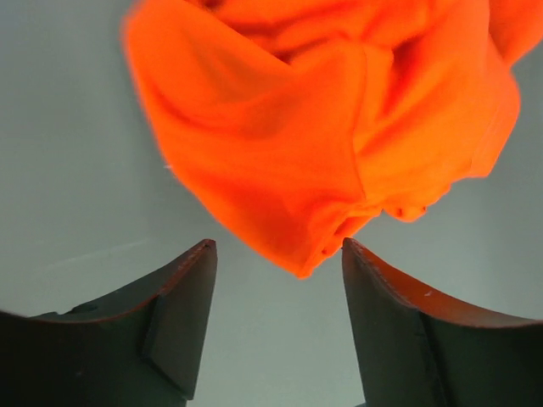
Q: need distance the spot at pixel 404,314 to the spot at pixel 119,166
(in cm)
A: Close to 17.5 centimetres.
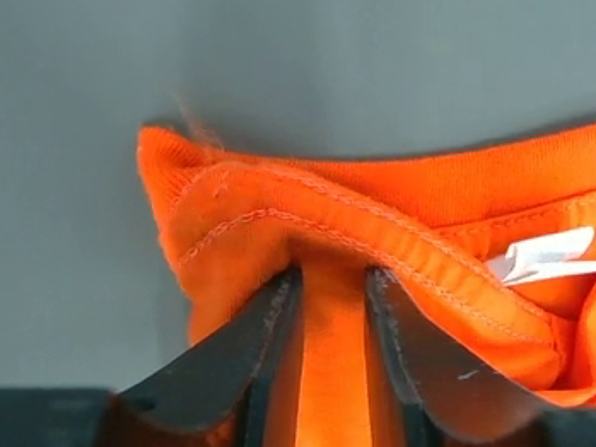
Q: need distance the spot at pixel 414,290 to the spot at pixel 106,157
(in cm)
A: Close to 7.2 centimetres.
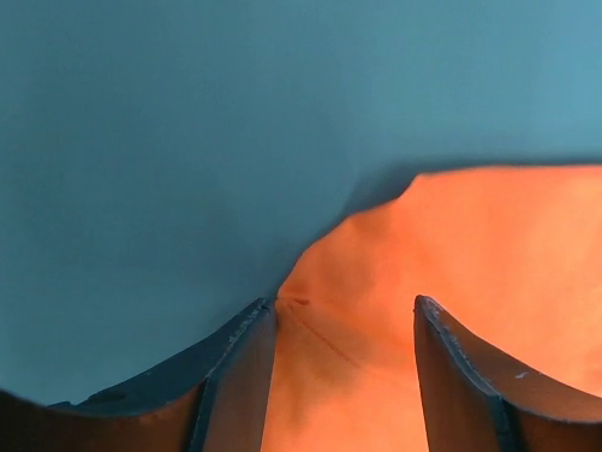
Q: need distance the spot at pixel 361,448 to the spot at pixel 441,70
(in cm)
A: Close to 14.2 centimetres.
